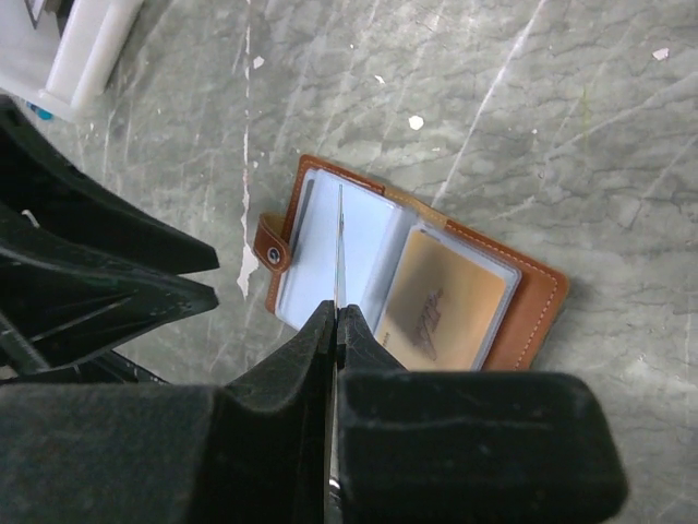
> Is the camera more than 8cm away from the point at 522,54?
yes
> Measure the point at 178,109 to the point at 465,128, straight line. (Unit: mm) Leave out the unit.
211
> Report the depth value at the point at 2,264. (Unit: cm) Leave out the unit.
16.9
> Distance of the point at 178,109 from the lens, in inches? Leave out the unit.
11.9
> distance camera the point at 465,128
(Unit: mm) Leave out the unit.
195
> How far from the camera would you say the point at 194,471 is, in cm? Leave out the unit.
3.0
